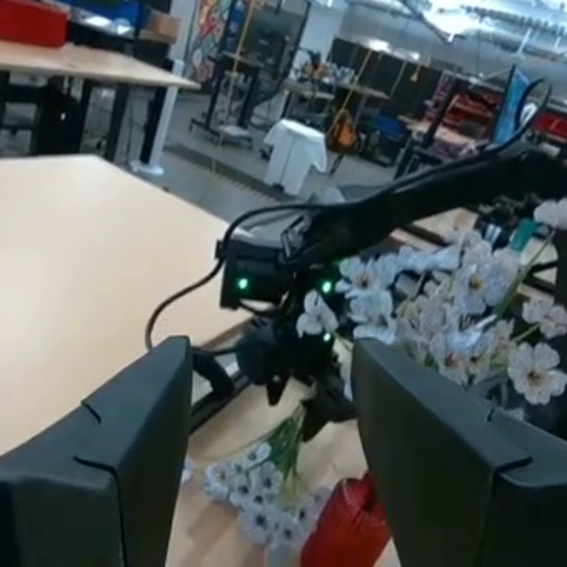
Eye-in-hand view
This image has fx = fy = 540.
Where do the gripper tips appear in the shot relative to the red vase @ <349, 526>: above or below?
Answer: above
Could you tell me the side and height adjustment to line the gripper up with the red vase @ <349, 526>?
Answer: right: 0.089 m, down: 0.296 m
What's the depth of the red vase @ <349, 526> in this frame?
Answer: 0.447 m
